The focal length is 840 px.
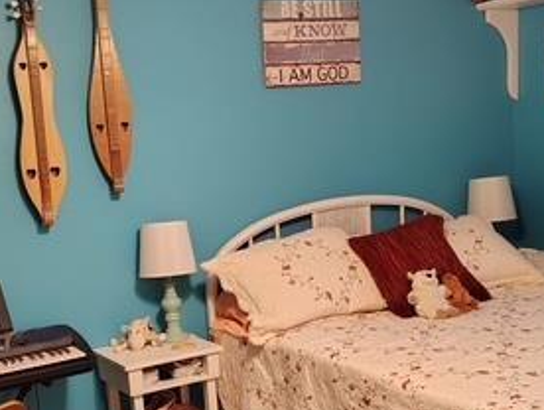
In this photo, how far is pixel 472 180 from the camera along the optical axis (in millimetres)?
4054

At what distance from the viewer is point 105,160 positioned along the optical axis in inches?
124

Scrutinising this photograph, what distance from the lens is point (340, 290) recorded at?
10.4 ft

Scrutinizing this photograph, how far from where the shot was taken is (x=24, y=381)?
2592mm

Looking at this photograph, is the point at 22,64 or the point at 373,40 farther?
the point at 373,40

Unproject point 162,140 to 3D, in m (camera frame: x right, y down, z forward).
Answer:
(-0.43, -0.25, 3.30)

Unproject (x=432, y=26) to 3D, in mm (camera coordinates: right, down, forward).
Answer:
(728, -807, 3988)

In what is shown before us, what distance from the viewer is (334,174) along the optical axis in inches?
147

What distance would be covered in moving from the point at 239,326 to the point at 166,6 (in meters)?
1.26

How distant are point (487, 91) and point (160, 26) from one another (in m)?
1.71

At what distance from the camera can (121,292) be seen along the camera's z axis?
3.22m

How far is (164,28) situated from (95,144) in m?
0.54

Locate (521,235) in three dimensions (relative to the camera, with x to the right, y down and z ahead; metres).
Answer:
(1.22, 0.16, 4.23)

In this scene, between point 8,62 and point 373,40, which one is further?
point 373,40

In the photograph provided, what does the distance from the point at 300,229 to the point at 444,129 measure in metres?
0.92

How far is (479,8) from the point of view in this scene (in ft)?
13.4

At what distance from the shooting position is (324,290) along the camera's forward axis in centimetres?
313

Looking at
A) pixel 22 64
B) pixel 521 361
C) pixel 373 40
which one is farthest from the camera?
pixel 373 40

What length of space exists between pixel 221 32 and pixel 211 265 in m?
0.94

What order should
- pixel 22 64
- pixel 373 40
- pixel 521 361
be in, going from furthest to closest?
pixel 373 40 → pixel 22 64 → pixel 521 361

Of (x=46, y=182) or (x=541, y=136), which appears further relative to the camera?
(x=541, y=136)

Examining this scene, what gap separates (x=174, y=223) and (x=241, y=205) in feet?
1.43

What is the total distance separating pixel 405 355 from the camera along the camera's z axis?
2.58 m
